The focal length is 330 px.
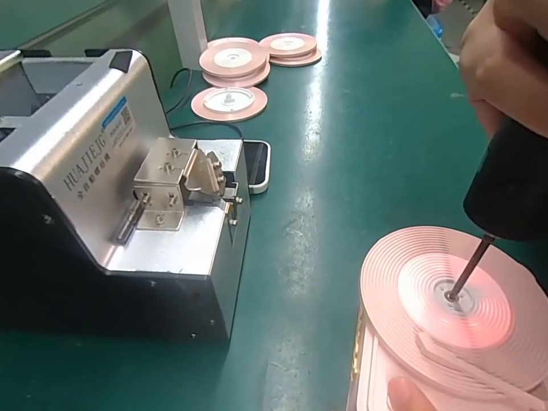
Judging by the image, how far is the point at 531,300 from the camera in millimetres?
188

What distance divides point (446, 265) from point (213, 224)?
0.480 feet

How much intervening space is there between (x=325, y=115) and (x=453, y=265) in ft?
0.90

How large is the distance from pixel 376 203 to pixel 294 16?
1.34m

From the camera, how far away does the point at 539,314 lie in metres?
0.18

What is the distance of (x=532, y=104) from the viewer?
103 millimetres

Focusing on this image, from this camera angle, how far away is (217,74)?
0.48m

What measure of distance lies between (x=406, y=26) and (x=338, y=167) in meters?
1.26

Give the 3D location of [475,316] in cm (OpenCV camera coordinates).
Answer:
(11.2, 6.2, 18.2)

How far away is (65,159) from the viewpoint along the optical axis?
0.14 meters

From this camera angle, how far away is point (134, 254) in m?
0.18

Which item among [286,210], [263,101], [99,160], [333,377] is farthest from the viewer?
[263,101]

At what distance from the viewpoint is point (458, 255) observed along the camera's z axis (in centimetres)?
21.1

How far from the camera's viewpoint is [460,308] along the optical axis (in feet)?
0.61

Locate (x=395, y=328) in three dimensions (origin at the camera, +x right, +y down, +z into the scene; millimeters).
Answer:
(66, 67, 179)

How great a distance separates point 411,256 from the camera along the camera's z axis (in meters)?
0.21

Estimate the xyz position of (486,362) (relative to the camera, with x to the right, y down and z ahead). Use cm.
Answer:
(10.6, 7.9, 16.5)

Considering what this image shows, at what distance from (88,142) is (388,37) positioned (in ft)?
4.78

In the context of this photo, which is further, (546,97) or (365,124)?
(365,124)

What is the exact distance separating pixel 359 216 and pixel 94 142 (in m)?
0.22

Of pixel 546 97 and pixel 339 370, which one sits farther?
pixel 339 370

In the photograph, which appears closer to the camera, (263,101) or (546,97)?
(546,97)

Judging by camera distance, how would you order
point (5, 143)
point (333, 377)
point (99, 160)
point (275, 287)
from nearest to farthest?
point (5, 143)
point (99, 160)
point (333, 377)
point (275, 287)
